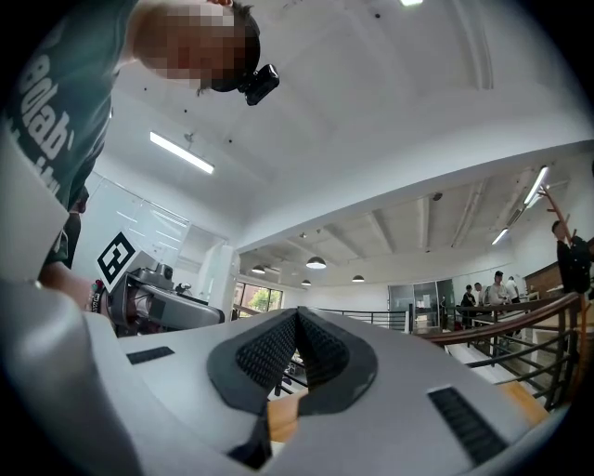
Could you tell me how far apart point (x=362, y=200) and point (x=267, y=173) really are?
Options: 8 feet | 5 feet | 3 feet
8 feet
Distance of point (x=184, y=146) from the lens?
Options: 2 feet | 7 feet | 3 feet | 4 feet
7 feet
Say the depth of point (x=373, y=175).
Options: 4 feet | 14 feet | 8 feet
4 feet
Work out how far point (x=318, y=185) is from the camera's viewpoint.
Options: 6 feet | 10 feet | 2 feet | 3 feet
6 feet
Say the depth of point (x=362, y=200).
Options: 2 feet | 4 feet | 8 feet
4 feet
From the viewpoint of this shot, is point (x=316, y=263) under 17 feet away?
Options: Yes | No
Yes
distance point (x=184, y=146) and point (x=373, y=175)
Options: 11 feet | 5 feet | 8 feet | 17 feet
11 feet
